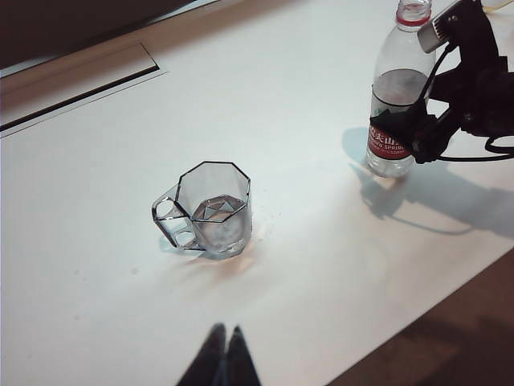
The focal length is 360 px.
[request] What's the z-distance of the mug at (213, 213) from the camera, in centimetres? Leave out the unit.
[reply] 47.2
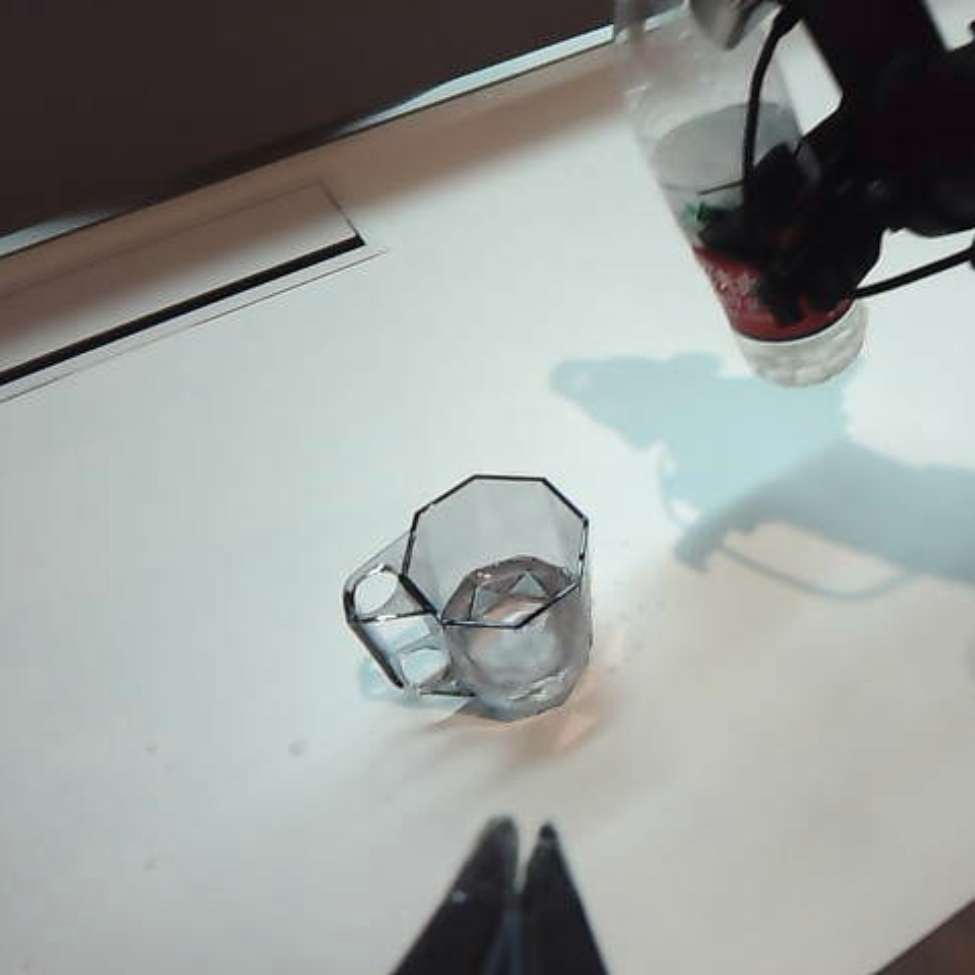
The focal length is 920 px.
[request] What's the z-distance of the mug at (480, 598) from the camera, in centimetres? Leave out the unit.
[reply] 47.7
